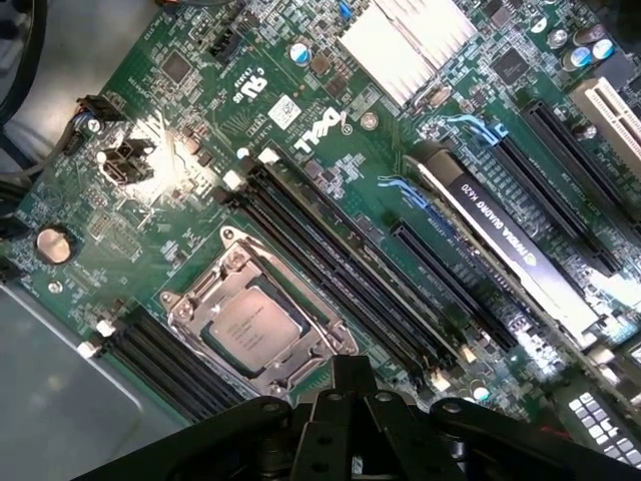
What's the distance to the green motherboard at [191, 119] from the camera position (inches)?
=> 8 inches.
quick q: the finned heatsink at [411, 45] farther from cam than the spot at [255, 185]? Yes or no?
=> No.
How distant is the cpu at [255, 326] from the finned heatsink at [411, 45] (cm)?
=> 16 centimeters.
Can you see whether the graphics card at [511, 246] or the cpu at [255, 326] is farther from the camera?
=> The cpu.
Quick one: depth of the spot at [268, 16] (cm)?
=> 18 centimeters.
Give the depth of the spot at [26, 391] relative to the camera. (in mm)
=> 202 millimeters.
